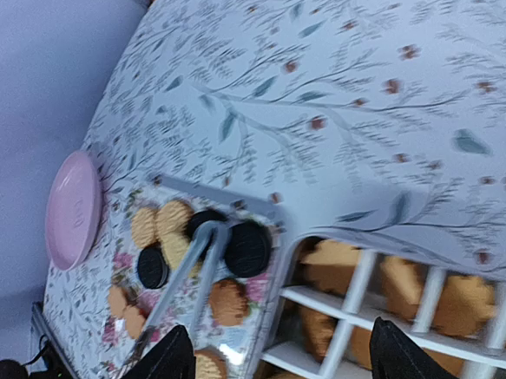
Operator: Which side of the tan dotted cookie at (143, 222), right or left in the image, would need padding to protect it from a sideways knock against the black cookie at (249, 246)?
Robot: right
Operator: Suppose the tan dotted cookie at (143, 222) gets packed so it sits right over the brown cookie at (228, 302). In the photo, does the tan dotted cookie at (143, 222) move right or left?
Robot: right
